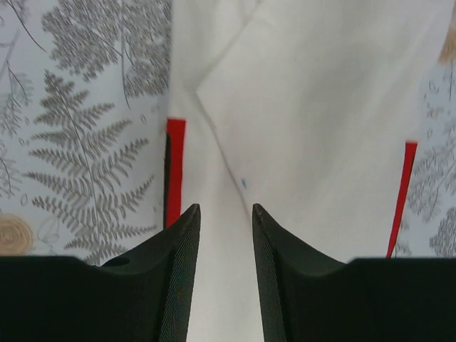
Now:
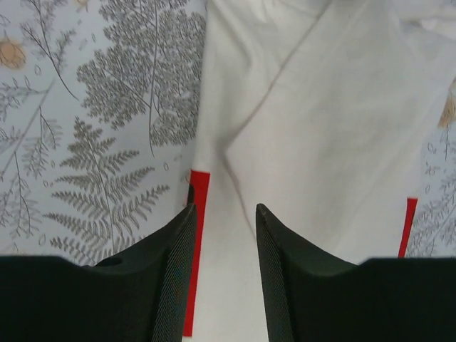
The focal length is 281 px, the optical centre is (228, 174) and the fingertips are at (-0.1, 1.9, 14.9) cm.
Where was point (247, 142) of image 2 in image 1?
[222, 83]
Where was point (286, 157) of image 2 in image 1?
[267, 98]
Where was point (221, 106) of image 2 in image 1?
[193, 47]
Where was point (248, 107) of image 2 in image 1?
[220, 43]
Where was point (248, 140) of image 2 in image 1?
[223, 80]
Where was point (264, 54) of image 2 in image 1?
out of view
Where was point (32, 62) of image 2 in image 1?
out of view
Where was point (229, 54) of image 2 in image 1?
out of view
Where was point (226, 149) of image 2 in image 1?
[200, 92]
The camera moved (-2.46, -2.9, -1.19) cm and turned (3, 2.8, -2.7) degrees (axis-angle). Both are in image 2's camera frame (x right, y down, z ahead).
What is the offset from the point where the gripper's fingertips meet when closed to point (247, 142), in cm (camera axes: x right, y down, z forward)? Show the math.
Same point in image 1: (222, 83)
Lens distortion: small
Without the rotation = (222, 83) rotated by (-3, -2.8, 2.7) degrees = (212, 98)
Disparity in y = 98 - 142 = -44 px
Pixels from centre = 98 - 174 = -76 px
Depth = (focal length × move down - pixels from centre × move ahead) / disparity = (281 × (-2.9) - (-76) × (-1.19)) / (-44) = (-814.9 - 90.44) / (-44) = -905.34 / (-44) = 20.6 cm
Right of the camera = (x - centre x) × depth / focal length = (247 - 228) × 20.6 / 281 = 1.4 cm
Down from the camera = (y - centre y) × depth / focal length = (142 - 174) × 20.6 / 281 = -2.3 cm
Offset = (right, down, depth) - fingertips = (1.4, -2.3, 20.6) - (-0.1, 1.9, 14.9) = (1.5, -4.2, 5.7) cm
If I closed now, would that point be between the fingertips? no
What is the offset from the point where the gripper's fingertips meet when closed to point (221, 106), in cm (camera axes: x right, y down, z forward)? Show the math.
Same point in image 1: (193, 47)
Lens distortion: small
Without the rotation = (193, 47) rotated by (-3, -2.8, 2.7) degrees = (185, 62)
Disparity in y = 62 - 106 = -44 px
Pixels from centre = 62 - 174 = -112 px
Depth = (focal length × move down - pixels from centre × move ahead) / disparity = (281 × (-2.9) - (-112) × (-1.19)) / (-44) = (-814.9 - 133.28) / (-44) = -948.18 / (-44) = 21.5 cm
Right of the camera = (x - centre x) × depth / focal length = (221 - 228) × 21.5 / 281 = -0.5 cm
Down from the camera = (y - centre y) × depth / focal length = (106 - 174) × 21.5 / 281 = -5.2 cm
Offset = (right, down, depth) - fingertips = (-0.5, -5.2, 21.5) - (-0.1, 1.9, 14.9) = (-0.4, -7.1, 6.6) cm
If I closed now, would that point be between the fingertips? no
